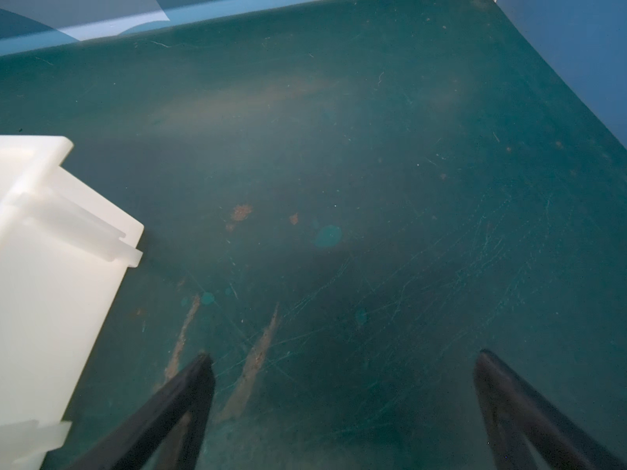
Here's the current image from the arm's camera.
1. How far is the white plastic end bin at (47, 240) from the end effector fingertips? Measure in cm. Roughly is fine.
15
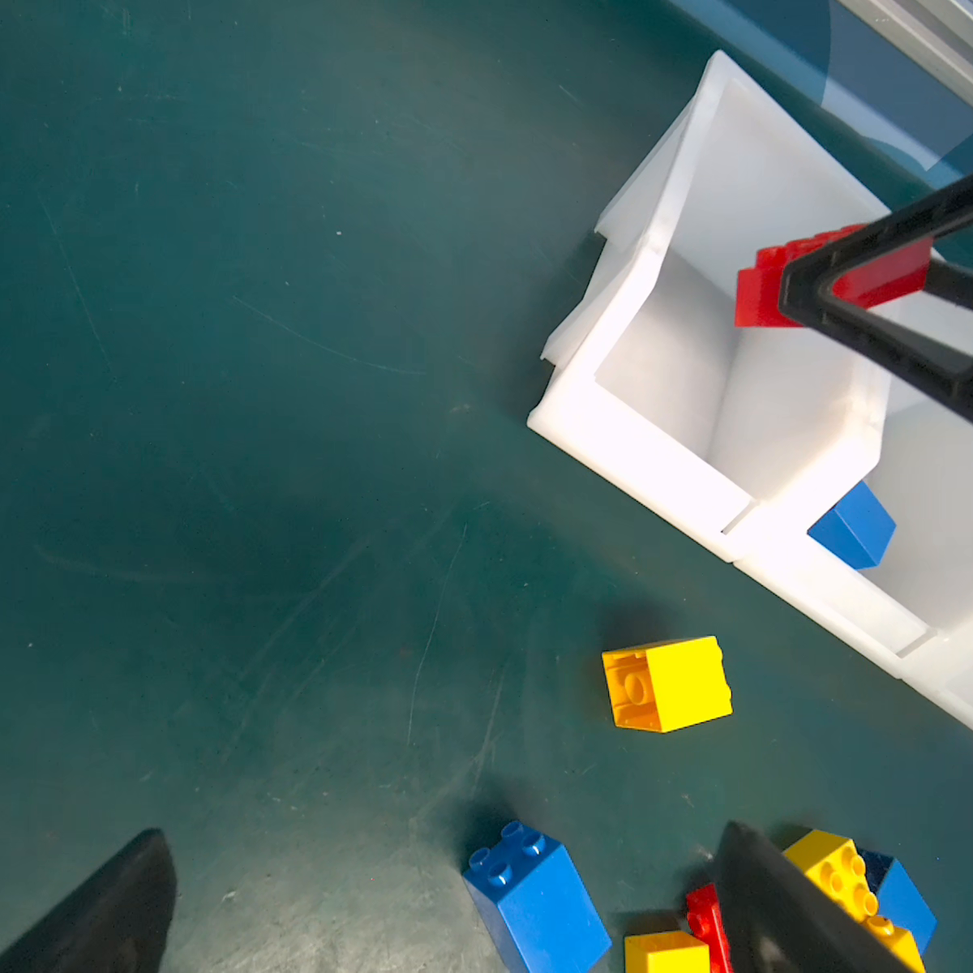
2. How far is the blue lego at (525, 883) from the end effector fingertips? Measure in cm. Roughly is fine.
12
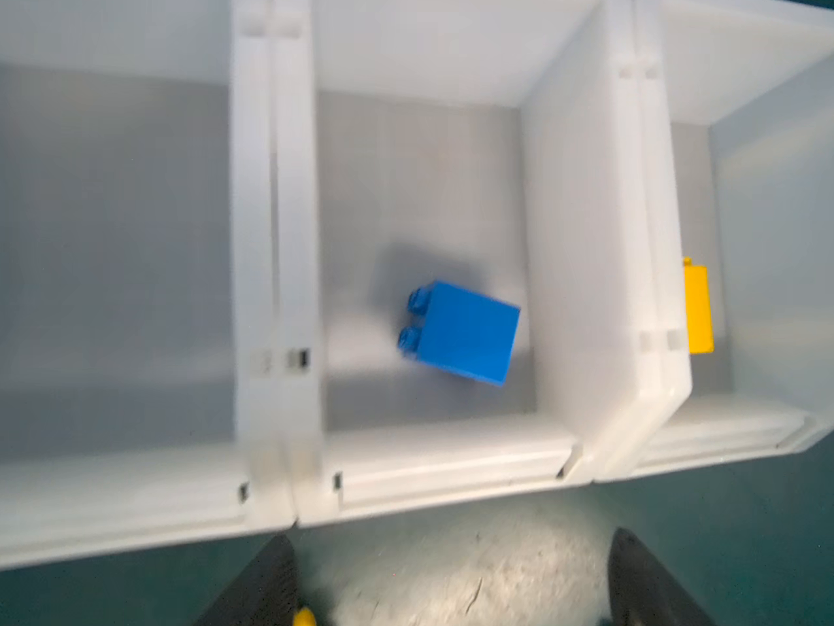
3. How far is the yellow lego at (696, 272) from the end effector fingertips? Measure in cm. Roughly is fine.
17
